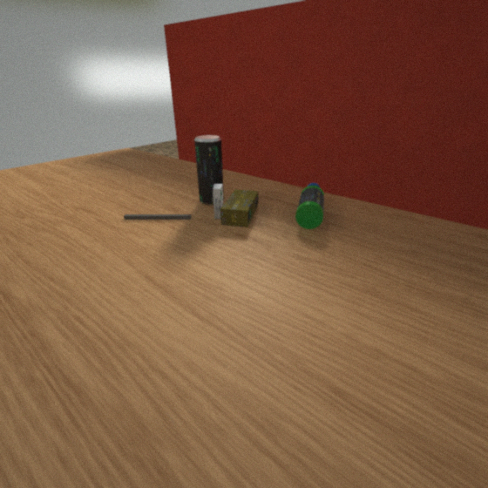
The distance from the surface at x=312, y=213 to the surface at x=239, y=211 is 0.13 m.
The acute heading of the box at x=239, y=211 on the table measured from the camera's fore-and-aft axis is 13 deg.
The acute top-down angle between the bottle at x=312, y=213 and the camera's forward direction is 15 deg.
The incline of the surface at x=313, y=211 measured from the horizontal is 89 deg.
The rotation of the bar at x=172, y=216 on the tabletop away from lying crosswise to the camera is 0 deg.
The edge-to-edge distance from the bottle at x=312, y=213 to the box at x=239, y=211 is 0.08 m.
